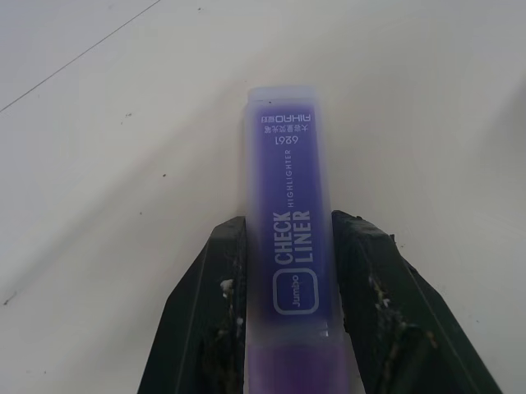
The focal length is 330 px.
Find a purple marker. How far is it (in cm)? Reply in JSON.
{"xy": [294, 334], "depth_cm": 8.0}
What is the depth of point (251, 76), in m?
0.127
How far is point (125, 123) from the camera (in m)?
0.125
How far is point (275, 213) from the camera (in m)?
0.090
